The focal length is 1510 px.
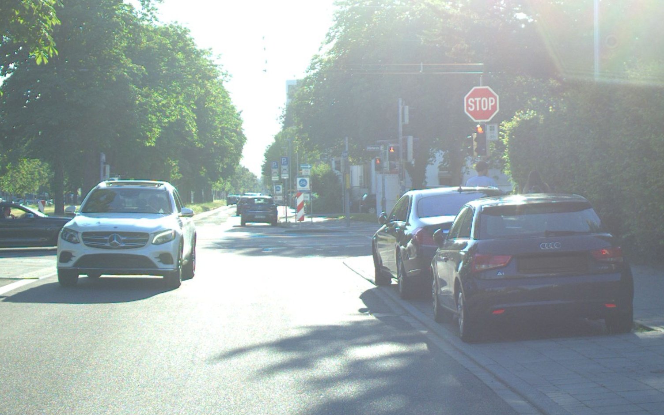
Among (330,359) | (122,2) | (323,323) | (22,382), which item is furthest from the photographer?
(122,2)

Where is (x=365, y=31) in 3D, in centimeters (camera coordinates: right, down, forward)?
(164, -857, 7395)

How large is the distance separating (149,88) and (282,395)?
5662 cm

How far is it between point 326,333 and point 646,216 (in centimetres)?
981

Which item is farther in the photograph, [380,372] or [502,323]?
[502,323]

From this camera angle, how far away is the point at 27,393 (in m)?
11.5

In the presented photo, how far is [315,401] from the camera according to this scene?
10.9 m

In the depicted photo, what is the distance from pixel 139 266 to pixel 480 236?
932 cm

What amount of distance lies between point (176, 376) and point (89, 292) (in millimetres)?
10207

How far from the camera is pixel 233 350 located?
14.4 meters

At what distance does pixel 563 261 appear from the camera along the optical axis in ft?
47.0

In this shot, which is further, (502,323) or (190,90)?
(190,90)

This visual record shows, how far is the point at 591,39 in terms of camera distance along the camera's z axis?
106 ft

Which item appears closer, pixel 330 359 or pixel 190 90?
pixel 330 359

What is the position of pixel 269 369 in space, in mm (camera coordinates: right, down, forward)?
(-535, 1374, 12895)

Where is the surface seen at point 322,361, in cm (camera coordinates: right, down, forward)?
(-8, 137, 1347)

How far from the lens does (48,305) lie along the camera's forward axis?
1956cm

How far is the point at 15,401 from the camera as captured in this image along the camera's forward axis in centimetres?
1096

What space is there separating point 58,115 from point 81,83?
19.4 ft

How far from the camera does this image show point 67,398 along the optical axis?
11.2 meters

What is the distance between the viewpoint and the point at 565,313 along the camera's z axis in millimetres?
14265

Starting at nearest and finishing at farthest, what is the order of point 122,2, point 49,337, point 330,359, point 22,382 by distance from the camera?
1. point 22,382
2. point 330,359
3. point 49,337
4. point 122,2

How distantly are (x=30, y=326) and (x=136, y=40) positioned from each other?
60133 mm
